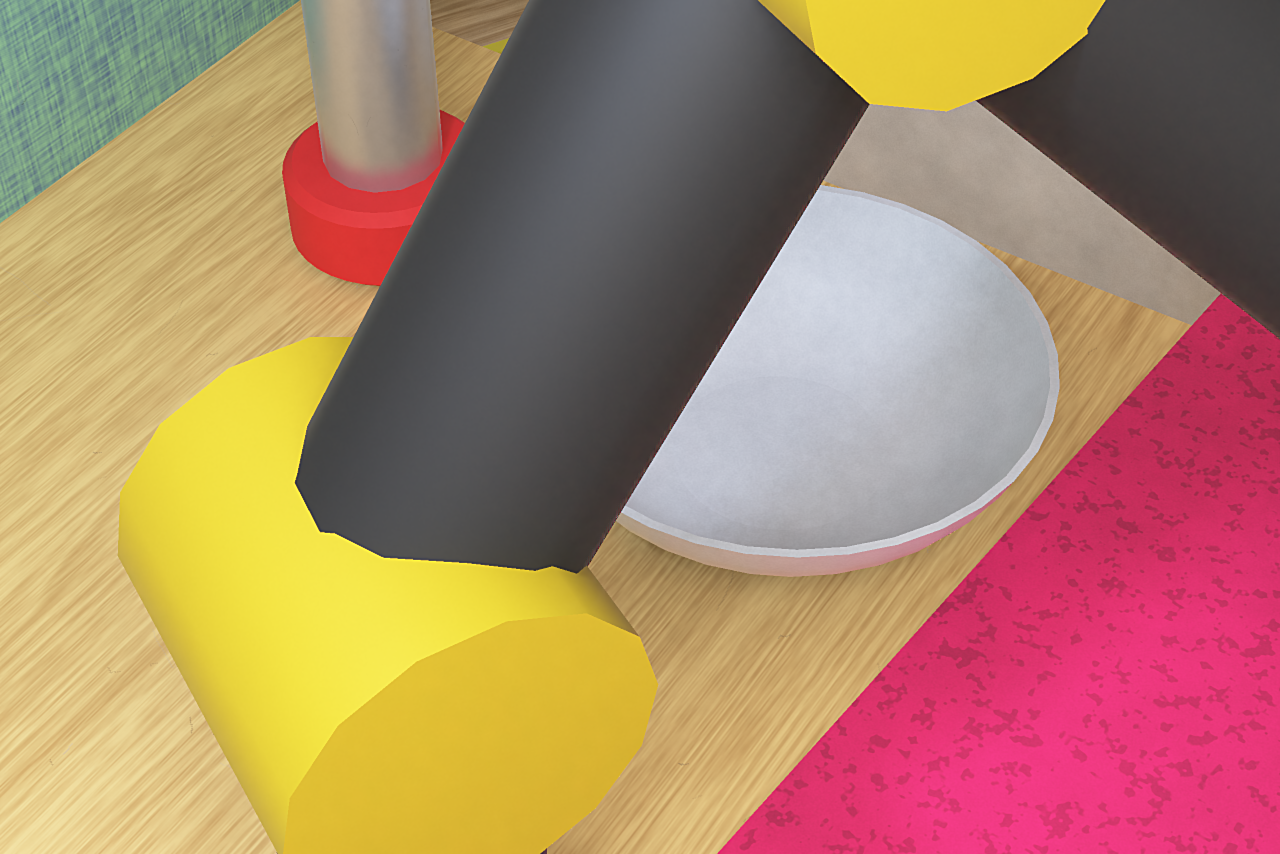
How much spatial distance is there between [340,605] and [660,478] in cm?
33.3

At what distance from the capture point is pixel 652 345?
369 mm

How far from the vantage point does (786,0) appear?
0.323 meters

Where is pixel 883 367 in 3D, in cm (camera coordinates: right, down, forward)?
(8.5, -2.1, 74.1)

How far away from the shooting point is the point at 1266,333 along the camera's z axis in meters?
0.763

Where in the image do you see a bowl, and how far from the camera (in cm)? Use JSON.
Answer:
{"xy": [855, 400], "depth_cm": 73.6}

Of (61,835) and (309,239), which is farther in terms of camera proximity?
(309,239)

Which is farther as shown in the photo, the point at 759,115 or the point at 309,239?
the point at 309,239

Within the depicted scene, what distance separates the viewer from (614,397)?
373mm

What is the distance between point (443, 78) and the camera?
2.874 ft

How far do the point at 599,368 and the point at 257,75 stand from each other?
54.9 cm

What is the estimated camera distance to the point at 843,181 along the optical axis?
1.248 metres

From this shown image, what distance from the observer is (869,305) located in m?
0.748

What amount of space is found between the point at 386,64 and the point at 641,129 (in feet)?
1.310

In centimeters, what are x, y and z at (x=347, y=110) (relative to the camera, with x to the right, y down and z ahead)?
(-10.3, -11.1, 74.4)

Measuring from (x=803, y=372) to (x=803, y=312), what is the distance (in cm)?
2.3

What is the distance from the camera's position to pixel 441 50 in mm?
890
